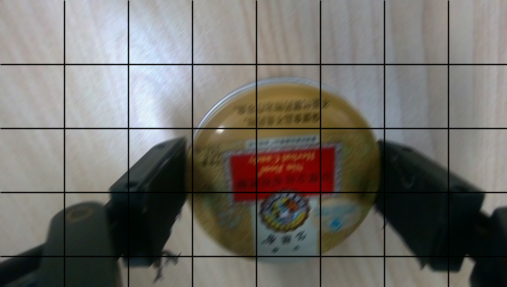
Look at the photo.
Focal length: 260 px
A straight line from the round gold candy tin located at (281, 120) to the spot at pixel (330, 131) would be 0.6 inches long.
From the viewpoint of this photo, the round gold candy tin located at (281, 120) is 3.0 inches away.
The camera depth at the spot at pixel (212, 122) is 3.0 inches.
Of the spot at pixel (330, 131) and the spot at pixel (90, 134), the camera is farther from the spot at pixel (90, 134).
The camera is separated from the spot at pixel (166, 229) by 3.0 inches.
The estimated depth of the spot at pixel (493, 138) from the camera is 4.6 inches.
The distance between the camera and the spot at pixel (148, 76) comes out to 3.9 inches.
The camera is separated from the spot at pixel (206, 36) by 3.8 inches.
